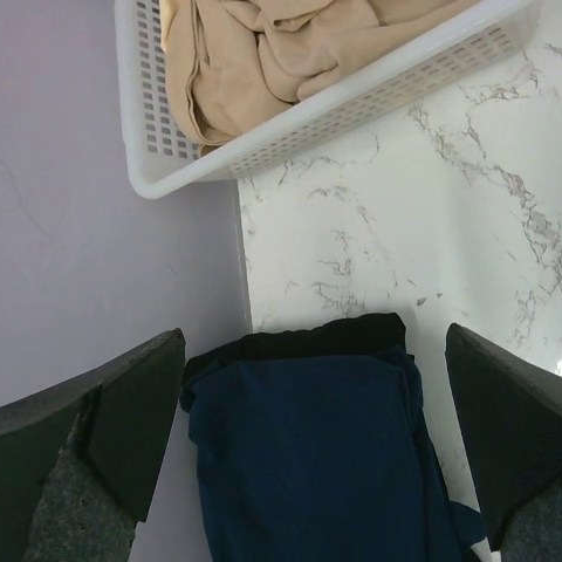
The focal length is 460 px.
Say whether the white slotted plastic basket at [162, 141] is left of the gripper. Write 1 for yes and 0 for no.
1

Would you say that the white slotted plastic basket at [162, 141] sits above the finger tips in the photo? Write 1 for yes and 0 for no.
1

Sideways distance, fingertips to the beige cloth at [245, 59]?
2.1 in left

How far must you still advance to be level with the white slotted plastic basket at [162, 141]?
10.8 in

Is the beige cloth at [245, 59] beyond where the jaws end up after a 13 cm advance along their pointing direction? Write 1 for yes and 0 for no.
1

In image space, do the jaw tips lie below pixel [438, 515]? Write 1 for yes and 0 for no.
0

